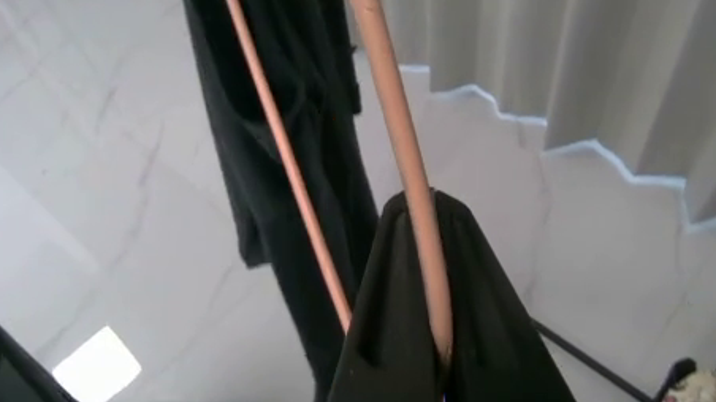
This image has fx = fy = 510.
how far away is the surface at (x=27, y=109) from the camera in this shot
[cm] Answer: Roughly 182.4cm.
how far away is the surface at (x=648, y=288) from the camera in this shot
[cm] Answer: 113.1cm, roughly.
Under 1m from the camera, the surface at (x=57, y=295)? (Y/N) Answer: N
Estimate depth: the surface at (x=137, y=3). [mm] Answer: About 2137mm.
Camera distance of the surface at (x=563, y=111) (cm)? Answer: Its depth is about 132.5cm.
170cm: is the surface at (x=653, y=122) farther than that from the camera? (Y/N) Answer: N
